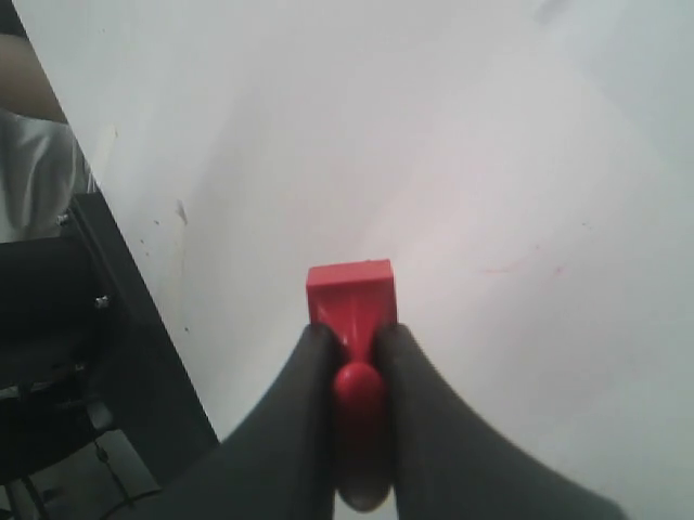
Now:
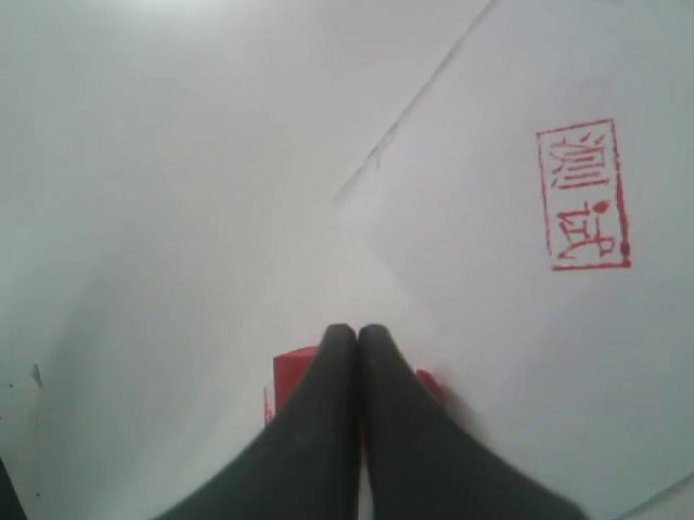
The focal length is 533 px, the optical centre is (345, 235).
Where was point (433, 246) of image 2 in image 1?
out of view
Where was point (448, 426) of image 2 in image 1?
on the gripper
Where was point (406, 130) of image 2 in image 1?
out of view
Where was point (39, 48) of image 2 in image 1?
out of view
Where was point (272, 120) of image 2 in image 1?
out of view
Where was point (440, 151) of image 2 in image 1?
out of view
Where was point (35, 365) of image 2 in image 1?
[179, 201]
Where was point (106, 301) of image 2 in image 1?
[252, 132]
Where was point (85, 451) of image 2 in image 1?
[233, 290]
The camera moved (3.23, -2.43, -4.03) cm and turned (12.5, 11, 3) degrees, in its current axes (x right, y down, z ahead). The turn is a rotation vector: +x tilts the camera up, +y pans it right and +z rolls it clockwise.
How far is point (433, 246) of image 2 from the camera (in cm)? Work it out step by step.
Same point in image 1: out of view, so can't triangulate
Estimated depth ≈ 17.5 cm
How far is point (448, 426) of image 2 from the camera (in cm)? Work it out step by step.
Same point in image 1: it moves with the camera, so can't triangulate
Estimated depth ≈ 7.4 cm
